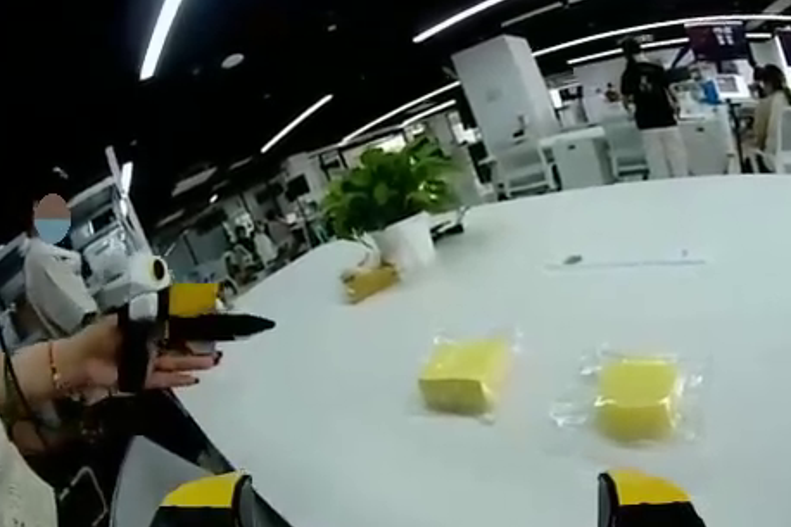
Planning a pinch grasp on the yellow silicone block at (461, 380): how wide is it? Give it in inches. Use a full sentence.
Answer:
The yellow silicone block at (461, 380) is approximately 3.8 in in width.
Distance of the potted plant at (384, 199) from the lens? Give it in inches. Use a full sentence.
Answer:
The distance between the lens and the potted plant at (384, 199) is 29.8 in.
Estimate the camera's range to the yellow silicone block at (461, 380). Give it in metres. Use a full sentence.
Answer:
The z-distance from the camera to the yellow silicone block at (461, 380) is 0.383 m.
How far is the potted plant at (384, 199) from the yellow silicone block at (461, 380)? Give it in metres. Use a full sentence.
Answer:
The straight-line distance between the potted plant at (384, 199) and the yellow silicone block at (461, 380) is 0.510 m.
